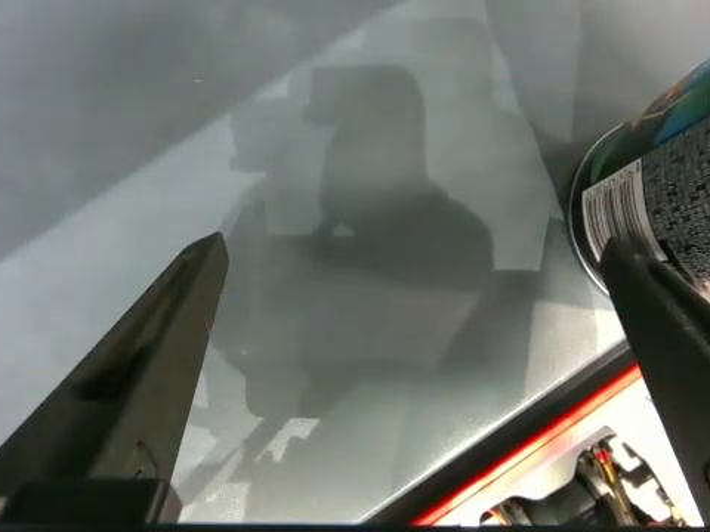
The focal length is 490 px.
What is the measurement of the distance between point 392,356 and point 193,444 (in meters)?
0.072

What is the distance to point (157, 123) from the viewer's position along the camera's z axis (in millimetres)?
178

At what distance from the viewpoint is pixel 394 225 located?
16.5cm

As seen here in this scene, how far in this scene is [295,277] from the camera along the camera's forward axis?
0.166 meters

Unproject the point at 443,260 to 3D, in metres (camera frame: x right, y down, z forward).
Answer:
(0.030, -0.002, 0.162)

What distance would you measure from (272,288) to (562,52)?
130mm

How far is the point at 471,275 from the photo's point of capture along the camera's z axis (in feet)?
0.526

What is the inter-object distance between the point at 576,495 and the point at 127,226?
2.900ft

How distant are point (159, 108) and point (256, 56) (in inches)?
1.56

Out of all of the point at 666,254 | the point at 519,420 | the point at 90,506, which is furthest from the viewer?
the point at 519,420

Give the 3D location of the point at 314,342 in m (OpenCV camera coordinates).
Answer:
(-0.013, 0.025, 0.162)

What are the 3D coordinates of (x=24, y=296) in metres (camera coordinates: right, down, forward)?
(-0.114, 0.011, 0.175)

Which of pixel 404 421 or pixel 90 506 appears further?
pixel 404 421

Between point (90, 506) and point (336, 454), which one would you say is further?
point (336, 454)

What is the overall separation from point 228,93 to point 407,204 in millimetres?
76

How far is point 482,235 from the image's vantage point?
0.162m

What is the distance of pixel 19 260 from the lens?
0.176m

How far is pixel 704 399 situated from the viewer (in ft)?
0.269

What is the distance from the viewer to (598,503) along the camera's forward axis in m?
0.803

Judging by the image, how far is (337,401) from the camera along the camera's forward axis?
0.522 feet

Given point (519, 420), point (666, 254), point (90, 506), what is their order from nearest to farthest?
point (90, 506)
point (666, 254)
point (519, 420)

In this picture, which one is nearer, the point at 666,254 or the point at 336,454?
the point at 666,254

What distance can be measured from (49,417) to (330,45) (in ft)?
0.483
